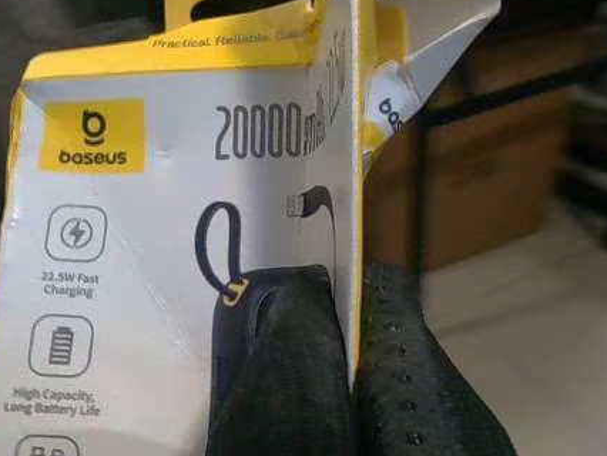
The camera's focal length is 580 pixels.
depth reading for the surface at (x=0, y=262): 4.3 inches
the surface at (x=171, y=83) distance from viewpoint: 4.8 inches
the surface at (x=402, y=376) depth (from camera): 2.5 inches
